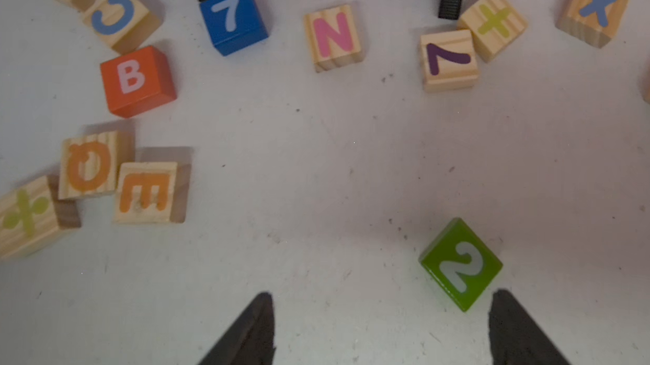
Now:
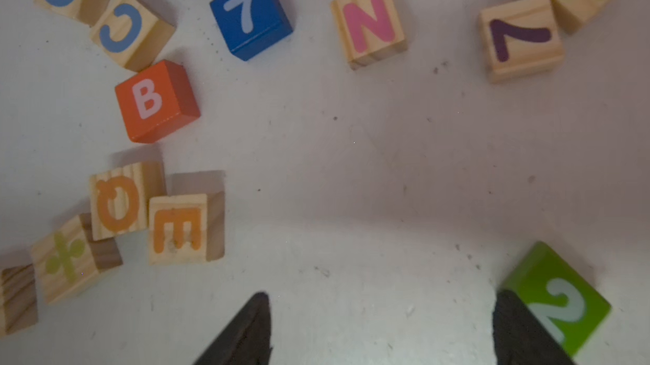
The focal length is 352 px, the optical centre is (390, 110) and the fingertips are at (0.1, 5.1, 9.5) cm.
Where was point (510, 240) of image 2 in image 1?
[432, 217]
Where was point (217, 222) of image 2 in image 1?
[183, 190]
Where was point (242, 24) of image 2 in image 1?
[226, 24]
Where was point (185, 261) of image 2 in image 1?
[149, 221]
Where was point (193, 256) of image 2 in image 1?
[158, 216]
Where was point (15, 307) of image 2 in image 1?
out of view
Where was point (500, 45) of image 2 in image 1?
[433, 62]
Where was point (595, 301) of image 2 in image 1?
[491, 260]
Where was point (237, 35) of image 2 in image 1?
[220, 32]
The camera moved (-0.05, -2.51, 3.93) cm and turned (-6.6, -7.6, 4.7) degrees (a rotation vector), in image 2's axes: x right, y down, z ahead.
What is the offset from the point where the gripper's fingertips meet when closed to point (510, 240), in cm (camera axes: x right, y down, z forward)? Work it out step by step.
Same point in image 1: (432, 217)
Lens distortion: small
With the camera's turn undone = (432, 217) rotated by (6.6, 7.6, -4.7) degrees = (486, 171)
Parallax in y = 171 - 240 = -69 px
Pixels from centre = 171 - 110 = 61 px
Depth = (focal length * move down - pixels from centre * move ahead) / parallax = (352 * (-2.51) - 61 * 3.93) / (-69) = (-883.52 - 239.73) / (-69) = -1123.25 / (-69) = 16.3 cm
Right of the camera ≈ 5.5 cm
Down from the camera ≈ 5.6 cm
Offset = (right, down, depth) - fingertips = (5.5, 5.6, 16.3) - (0.1, 5.1, 9.5) = (5.4, 0.5, 6.8) cm
Would the fingertips close on that exact spot? no
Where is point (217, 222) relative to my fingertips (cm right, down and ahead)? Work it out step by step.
Same point in image 1: (183, 190)
Lens distortion: small
With the camera's turn undone = (183, 190) rotated by (6.6, 7.6, -4.7) degrees = (250, 158)
Parallax in y = 158 - 222 = -64 px
Pixels from centre = 158 - 110 = 48 px
Depth = (focal length * move down - pixels from centre * move ahead) / parallax = (352 * (-2.51) - 48 * 3.93) / (-64) = (-883.52 - 188.64) / (-64) = -1072.16 / (-64) = 16.8 cm
Right of the camera ≈ -8.2 cm
Down from the camera ≈ 5.0 cm
Offset = (right, down, depth) - fingertips = (-8.2, 5.0, 16.8) - (0.1, 5.1, 9.5) = (-8.3, -0.1, 7.3) cm
Would the fingertips close on that exact spot? no
